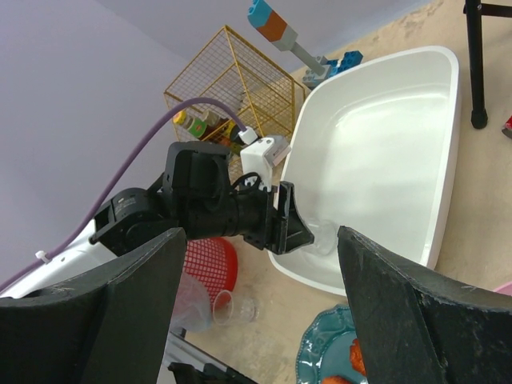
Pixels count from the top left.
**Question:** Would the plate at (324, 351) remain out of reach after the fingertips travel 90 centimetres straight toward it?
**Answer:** no

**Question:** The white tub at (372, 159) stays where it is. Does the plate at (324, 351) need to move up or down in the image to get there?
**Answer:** up

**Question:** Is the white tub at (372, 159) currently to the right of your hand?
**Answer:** yes

